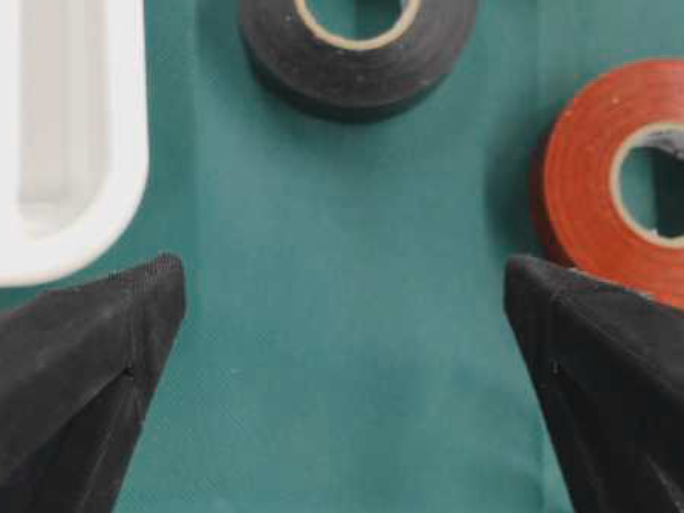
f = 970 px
<question>what's the real distance the point at x=442, y=137 to the point at x=46, y=423</question>
<answer>Just about 8 in.</answer>
<question>please estimate depth for the point at x=345, y=244</question>
<answer>It's about 11 in away.</answer>
<question>In this picture, how far from the camera is the point at x=442, y=137?</question>
<answer>The point at x=442, y=137 sits about 12 in away.</answer>
<question>the depth at the point at x=51, y=49?</question>
<answer>It's about 11 in away.</answer>
<question>What distance separates the point at x=133, y=331 from the camera?</question>
<answer>Roughly 6 in from the viewpoint.</answer>
<question>distance camera the point at x=634, y=331</question>
<answer>5 in.</answer>
<question>For the point at x=46, y=423 and the point at x=456, y=184, whose distance to the camera is larger?</question>
<answer>It's the point at x=456, y=184.</answer>
